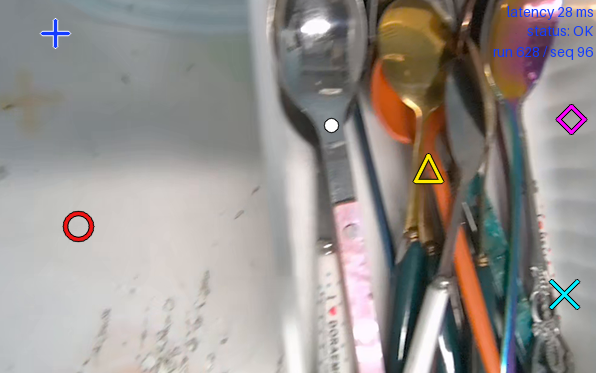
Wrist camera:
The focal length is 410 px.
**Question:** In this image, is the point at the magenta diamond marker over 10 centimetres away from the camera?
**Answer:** Yep

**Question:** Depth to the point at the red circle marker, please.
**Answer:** 18.8 centimetres

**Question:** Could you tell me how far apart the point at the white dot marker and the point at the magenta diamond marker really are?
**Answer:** 13.1 centimetres

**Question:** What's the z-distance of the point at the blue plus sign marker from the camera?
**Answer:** 17.9 centimetres

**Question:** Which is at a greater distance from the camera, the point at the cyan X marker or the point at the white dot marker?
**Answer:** The point at the cyan X marker

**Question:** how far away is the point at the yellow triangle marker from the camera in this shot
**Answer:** 18.3 centimetres

